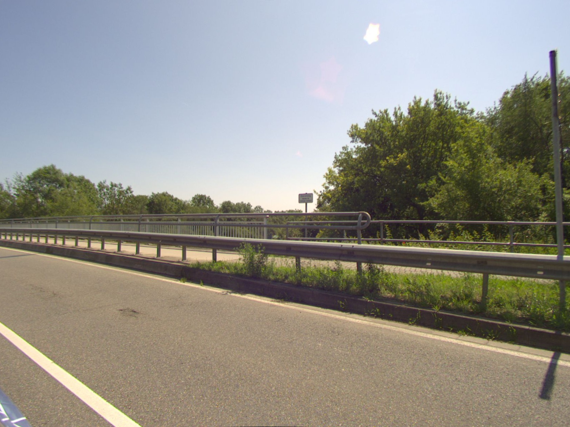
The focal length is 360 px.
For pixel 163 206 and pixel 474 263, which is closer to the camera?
pixel 474 263

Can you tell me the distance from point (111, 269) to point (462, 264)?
29.4 feet

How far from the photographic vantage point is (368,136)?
78.3 ft

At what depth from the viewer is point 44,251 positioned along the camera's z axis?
603 inches

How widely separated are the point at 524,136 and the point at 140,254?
21579mm

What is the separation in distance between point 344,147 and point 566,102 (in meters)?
22.5

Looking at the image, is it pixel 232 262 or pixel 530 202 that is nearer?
pixel 232 262

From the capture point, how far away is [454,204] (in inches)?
618

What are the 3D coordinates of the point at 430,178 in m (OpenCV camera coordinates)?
(8.95, -2.09, 22.31)

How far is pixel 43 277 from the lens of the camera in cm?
865

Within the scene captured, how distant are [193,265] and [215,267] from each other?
2.03 feet

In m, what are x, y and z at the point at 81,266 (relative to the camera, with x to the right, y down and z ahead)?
(-6.34, 1.59, 10.81)

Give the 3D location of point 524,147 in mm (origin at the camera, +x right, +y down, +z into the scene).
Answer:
(13907, -3759, 21203)

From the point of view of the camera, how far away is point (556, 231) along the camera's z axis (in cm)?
1500

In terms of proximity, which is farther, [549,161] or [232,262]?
[549,161]

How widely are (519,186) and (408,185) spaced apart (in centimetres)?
672

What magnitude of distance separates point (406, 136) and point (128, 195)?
50.1 metres

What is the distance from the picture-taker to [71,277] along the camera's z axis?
28.7 feet

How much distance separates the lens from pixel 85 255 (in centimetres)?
1232

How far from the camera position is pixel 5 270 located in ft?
33.2

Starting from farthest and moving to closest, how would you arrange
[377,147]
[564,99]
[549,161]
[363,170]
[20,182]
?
[20,182]
[363,170]
[377,147]
[549,161]
[564,99]

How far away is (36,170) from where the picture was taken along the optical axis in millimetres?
48316

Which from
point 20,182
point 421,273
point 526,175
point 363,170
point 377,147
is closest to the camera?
point 421,273
